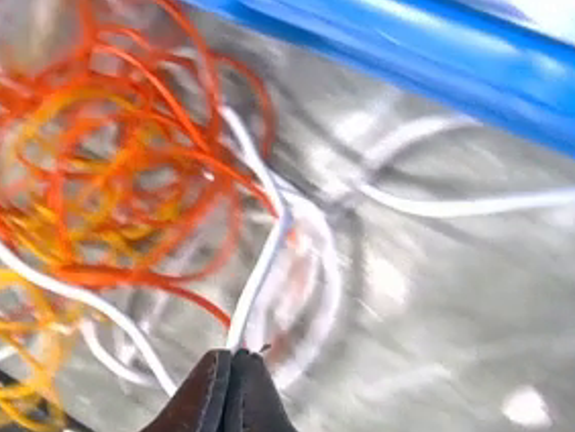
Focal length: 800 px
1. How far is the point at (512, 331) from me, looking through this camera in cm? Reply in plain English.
Looks like 19.2 centimetres.
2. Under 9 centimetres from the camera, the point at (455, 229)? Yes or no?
no
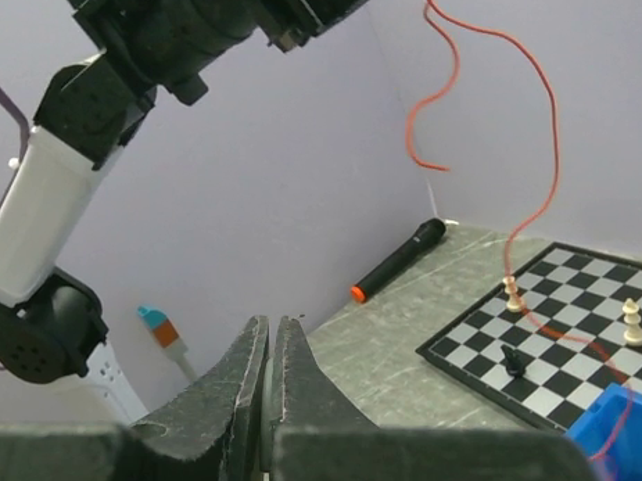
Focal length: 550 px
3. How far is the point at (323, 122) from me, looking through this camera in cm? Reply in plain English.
Looks like 101.9 centimetres.
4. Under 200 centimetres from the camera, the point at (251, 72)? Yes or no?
yes
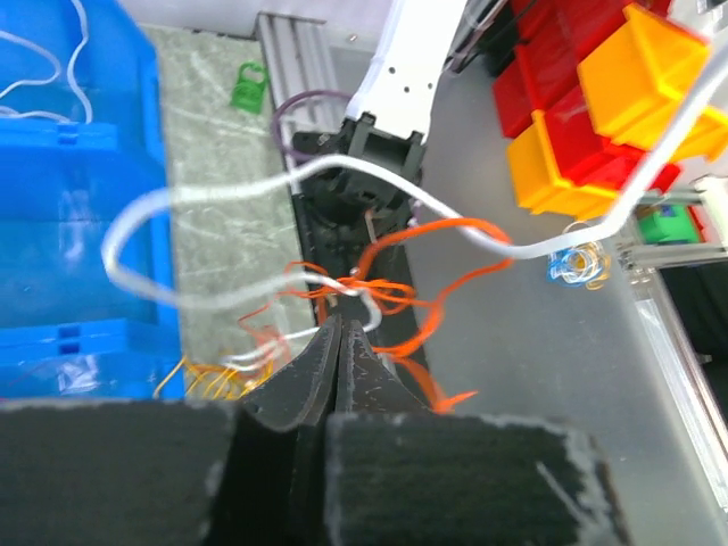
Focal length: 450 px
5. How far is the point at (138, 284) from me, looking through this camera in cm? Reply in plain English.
Looks like 39.7 centimetres.
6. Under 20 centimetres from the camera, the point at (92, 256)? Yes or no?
no
